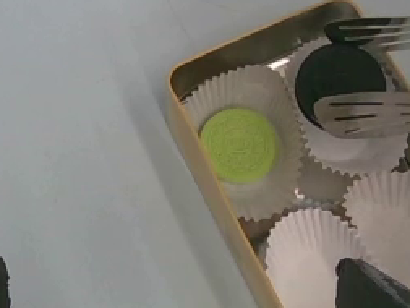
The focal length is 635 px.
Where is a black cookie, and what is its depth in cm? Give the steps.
Position in the image: (337, 81)
Opposite edges: (295, 96), (374, 58)
Apparent size = sqrt((374 - 295)^2 + (96 - 58)^2) = 88 px
True size ≈ 4.5 cm
Depth = focal length * true size / apparent size = 635 * 4.5 / 88 = 32.5 cm
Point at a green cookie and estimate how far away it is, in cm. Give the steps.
Position in the image: (239, 143)
Opposite edges: (224, 108), (260, 179)
Apparent size = sqrt((260 - 224)^2 + (179 - 108)^2) = 80 px
True size ≈ 4.6 cm
Depth = focal length * true size / apparent size = 635 * 4.6 / 80 = 36.5 cm
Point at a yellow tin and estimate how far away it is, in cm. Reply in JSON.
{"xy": [196, 141], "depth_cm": 32.9}
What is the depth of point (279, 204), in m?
0.341
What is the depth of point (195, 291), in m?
0.348
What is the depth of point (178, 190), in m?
0.366
